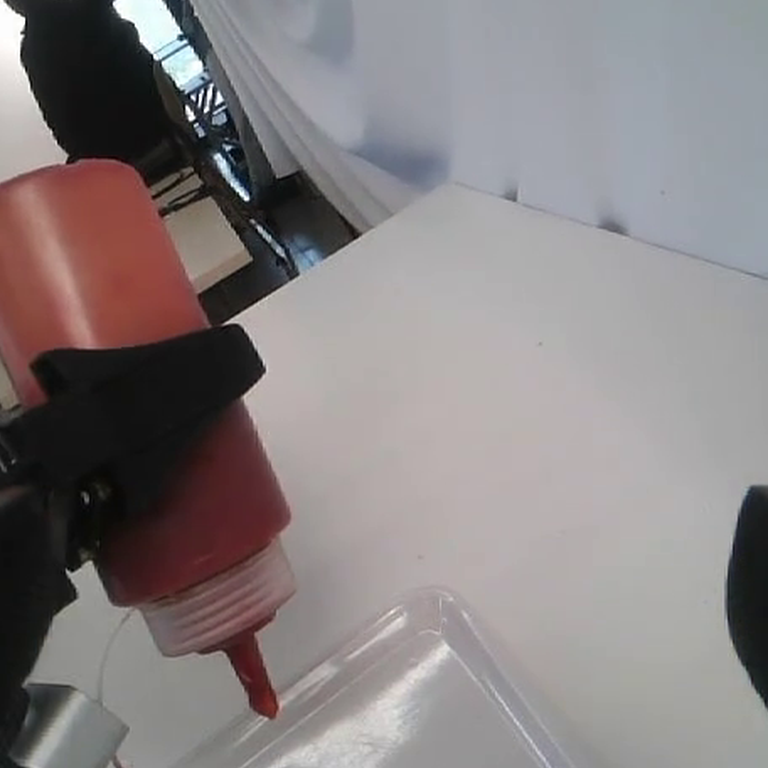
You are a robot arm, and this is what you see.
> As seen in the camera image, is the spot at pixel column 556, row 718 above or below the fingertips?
below
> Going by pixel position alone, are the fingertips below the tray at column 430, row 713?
no
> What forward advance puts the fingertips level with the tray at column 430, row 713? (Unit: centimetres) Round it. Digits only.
20
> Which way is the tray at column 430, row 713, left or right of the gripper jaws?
right
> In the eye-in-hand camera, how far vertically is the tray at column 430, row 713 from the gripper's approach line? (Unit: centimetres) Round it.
down 21
